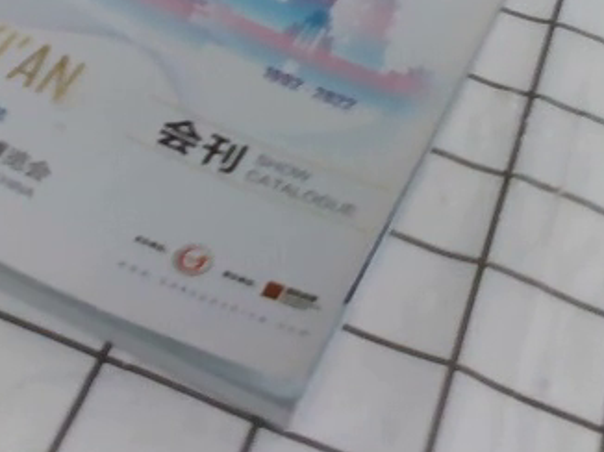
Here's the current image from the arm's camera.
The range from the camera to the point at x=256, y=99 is 15.1 inches.
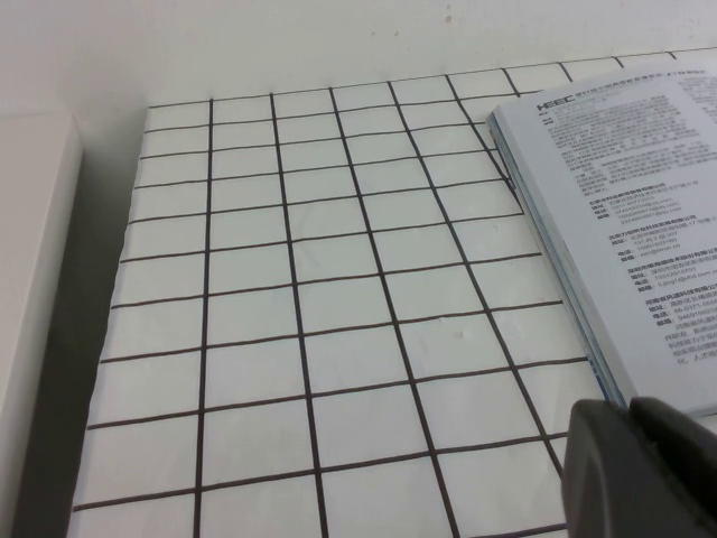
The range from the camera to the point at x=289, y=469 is 12.4 inches.
